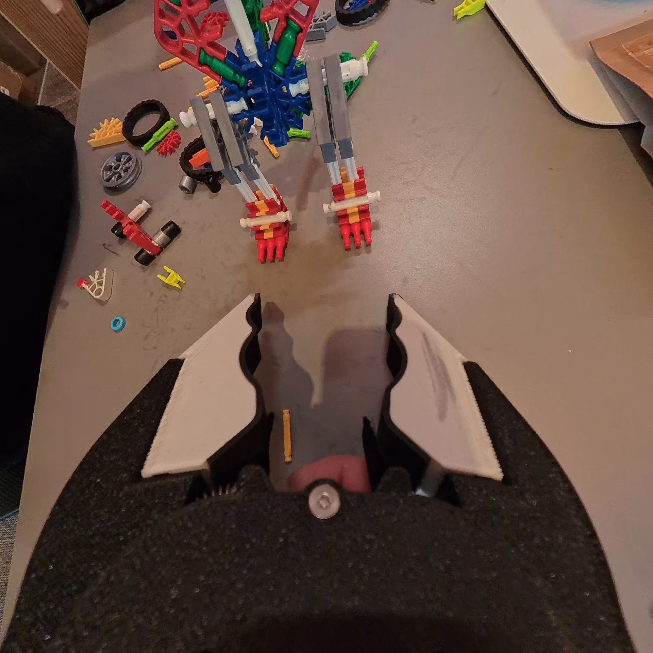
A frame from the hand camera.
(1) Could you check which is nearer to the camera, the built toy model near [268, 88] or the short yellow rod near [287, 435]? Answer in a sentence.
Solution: Checking the built toy model near [268, 88] against the short yellow rod near [287, 435], the one with less depth is the built toy model.
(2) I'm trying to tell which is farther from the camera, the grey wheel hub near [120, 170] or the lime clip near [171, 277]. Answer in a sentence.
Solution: Looking at the grey wheel hub near [120, 170] and the lime clip near [171, 277], the one further back is the grey wheel hub.
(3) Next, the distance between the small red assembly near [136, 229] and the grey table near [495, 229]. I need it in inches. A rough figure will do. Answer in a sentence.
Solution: The straight-line distance between the small red assembly near [136, 229] and the grey table near [495, 229] is 9 in.
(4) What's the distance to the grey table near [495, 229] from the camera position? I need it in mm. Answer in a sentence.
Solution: The grey table near [495, 229] sits 150 mm from the camera.
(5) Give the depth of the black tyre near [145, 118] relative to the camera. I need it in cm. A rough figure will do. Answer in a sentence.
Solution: Looking through the camera, the black tyre near [145, 118] is about 25 cm away.
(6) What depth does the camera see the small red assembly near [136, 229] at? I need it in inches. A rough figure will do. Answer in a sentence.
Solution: The small red assembly near [136, 229] sits 7 in from the camera.
